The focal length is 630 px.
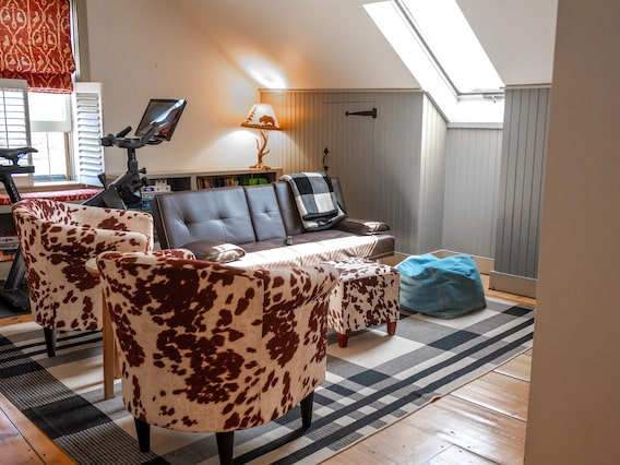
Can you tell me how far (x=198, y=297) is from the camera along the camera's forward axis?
2.12 meters

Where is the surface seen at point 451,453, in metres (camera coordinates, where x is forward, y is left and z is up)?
(2.55, -0.57, -0.90)

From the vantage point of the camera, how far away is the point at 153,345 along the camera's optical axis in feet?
7.36

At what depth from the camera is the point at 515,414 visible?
9.52 feet

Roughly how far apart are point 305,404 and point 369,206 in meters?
3.55

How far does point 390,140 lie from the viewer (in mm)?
5749

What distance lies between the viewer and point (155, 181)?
576cm

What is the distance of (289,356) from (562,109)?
4.29ft

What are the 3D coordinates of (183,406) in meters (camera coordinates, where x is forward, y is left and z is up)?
(2.29, 0.46, -0.63)

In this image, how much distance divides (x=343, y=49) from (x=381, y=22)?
0.61 metres

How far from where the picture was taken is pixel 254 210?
4929 millimetres

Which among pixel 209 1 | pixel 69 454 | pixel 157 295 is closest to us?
pixel 157 295

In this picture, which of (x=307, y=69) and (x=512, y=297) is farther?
(x=307, y=69)

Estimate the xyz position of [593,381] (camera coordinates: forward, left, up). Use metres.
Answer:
(1.73, -0.78, -0.41)

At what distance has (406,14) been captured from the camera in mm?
4944

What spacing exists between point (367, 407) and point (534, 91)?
2.93 meters

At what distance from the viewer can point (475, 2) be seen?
14.0 feet

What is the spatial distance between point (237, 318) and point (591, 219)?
1.17 metres

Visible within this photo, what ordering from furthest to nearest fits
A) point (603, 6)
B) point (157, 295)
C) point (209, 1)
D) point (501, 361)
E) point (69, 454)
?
1. point (209, 1)
2. point (501, 361)
3. point (69, 454)
4. point (157, 295)
5. point (603, 6)

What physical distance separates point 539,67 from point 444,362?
2.34 m

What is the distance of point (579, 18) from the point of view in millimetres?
1635

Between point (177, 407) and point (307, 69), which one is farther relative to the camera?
point (307, 69)

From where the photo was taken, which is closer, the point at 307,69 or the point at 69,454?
the point at 69,454
